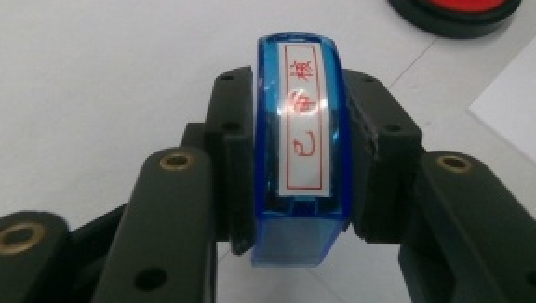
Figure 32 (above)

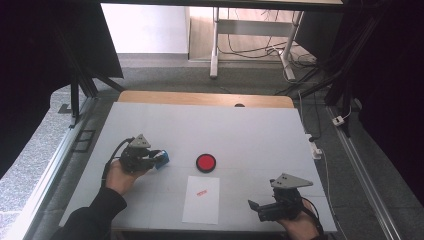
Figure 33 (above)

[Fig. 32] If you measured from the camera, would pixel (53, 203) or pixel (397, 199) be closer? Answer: Pixel (397, 199)
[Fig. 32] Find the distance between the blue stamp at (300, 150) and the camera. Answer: 9.8 centimeters
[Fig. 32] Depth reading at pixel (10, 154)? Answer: 15.9 centimeters
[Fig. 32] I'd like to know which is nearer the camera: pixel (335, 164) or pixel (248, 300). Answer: Pixel (335, 164)
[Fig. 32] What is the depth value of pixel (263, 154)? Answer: 9.8 centimeters
